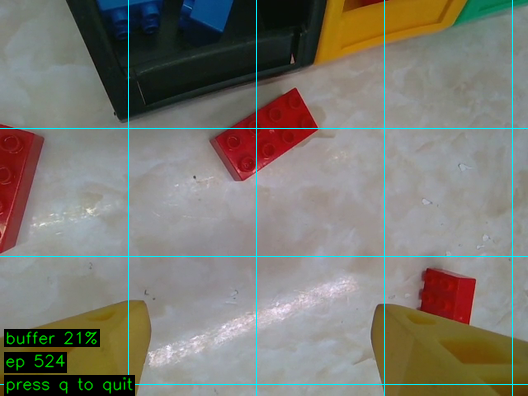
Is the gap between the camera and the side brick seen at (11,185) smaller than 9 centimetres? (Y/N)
N
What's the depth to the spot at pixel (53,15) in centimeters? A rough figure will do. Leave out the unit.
18
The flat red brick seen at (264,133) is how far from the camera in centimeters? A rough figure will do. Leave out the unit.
21
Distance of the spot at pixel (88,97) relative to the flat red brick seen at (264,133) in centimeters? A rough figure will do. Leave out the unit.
11
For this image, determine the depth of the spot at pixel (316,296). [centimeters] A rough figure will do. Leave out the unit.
25
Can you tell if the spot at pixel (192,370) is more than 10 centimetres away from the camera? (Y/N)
Y
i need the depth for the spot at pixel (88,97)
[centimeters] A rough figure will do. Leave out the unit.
19
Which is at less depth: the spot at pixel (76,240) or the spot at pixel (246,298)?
spot at pixel (76,240)
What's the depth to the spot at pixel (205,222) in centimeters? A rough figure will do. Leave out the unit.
21
